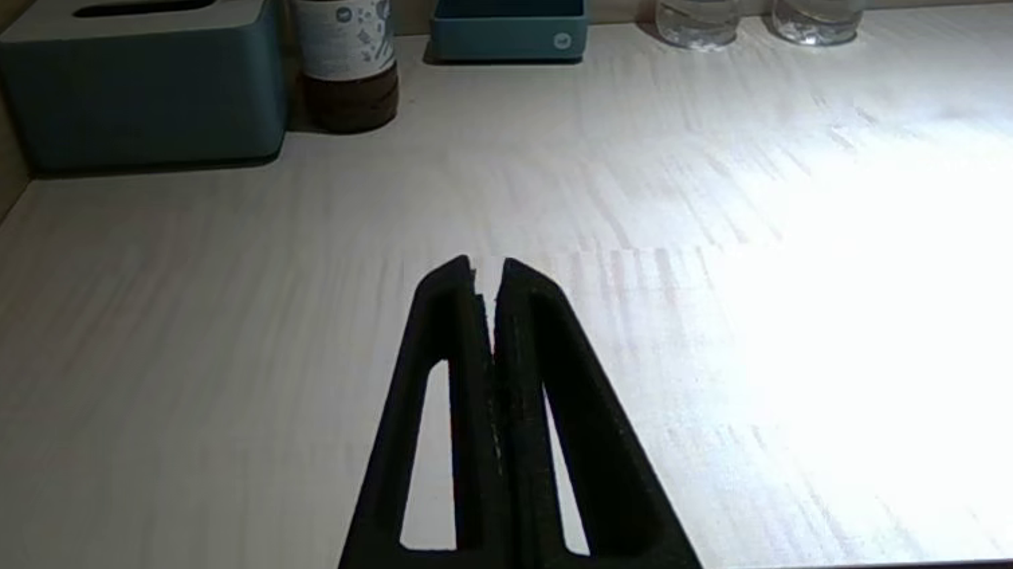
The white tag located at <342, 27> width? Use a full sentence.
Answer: In reality, the white tag located at <342, 27> is 5.8cm wide.
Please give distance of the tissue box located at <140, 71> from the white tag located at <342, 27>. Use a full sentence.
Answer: The real-world distance between the tissue box located at <140, 71> and the white tag located at <342, 27> is approximately 12.4cm.
